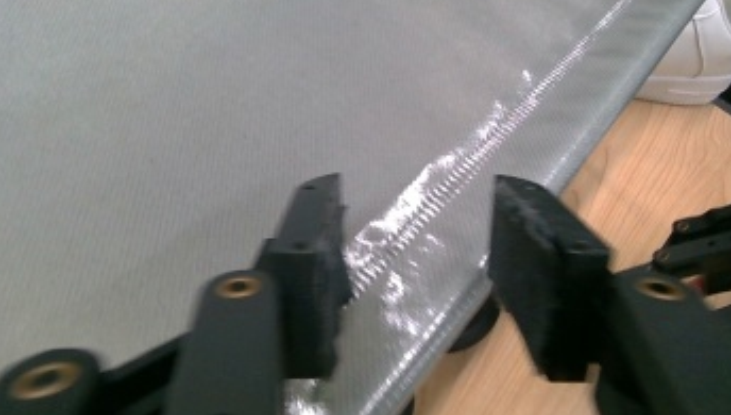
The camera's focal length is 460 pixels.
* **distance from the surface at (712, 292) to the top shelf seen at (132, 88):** 303 millimeters
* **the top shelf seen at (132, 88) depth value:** 161 millimeters
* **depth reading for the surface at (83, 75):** 161 millimeters
